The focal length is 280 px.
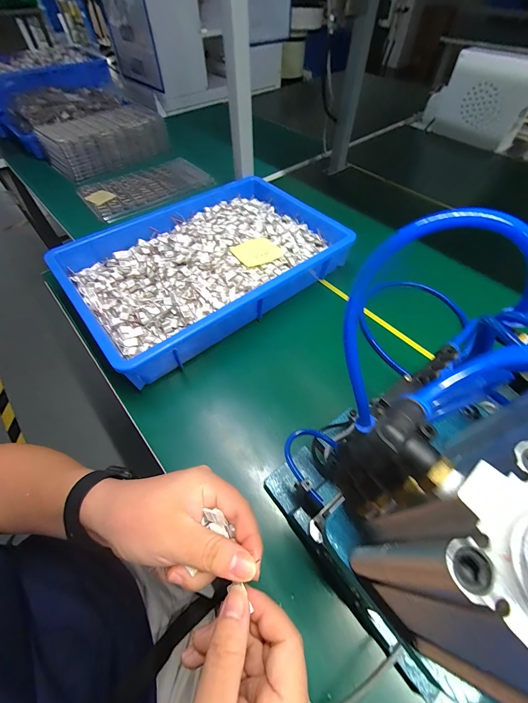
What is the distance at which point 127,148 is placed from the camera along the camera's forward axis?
0.790 meters

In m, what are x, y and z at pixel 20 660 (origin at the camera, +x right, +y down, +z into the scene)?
(-0.208, 0.263, 0.242)

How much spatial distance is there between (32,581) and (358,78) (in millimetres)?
1033

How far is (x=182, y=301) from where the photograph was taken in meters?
0.438

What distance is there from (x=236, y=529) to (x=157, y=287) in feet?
1.298

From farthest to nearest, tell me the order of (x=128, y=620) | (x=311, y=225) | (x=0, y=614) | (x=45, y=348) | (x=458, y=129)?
1. (x=45, y=348)
2. (x=458, y=129)
3. (x=311, y=225)
4. (x=128, y=620)
5. (x=0, y=614)

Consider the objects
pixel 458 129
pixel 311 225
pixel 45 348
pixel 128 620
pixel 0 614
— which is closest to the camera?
pixel 0 614

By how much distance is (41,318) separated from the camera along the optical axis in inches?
65.35

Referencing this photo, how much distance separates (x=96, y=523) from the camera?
0.220 meters

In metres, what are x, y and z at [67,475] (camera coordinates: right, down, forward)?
(-0.183, 0.115, 0.265)

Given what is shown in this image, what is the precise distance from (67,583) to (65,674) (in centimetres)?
7.9

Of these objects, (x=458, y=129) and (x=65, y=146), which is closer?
(x=65, y=146)

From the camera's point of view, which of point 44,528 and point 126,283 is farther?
point 126,283

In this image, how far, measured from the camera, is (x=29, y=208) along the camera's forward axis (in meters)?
0.942

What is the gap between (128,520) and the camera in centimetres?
20.9

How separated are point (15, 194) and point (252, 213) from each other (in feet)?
2.864

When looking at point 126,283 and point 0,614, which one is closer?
point 0,614

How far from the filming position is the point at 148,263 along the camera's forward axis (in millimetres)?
510

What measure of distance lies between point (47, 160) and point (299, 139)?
29.05 inches

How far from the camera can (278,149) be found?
2.922 ft

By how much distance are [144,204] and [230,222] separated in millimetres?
253

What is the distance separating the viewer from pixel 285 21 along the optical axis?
3.698 ft

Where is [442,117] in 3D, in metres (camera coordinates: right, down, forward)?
(0.583, -0.767, 0.929)
